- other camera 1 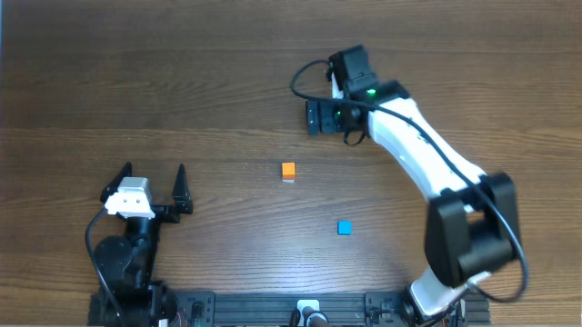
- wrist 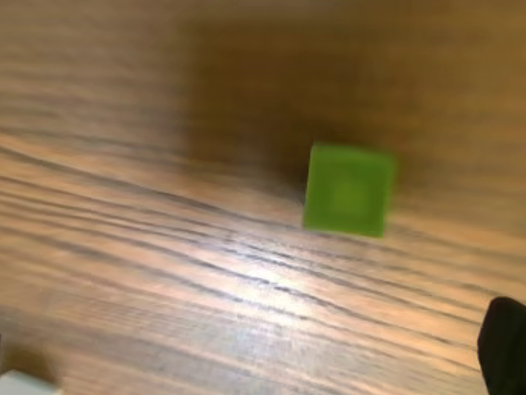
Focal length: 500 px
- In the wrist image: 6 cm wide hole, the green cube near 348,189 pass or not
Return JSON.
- {"result": true}
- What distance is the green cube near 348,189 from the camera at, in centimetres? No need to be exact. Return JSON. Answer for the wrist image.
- {"result_cm": 16}
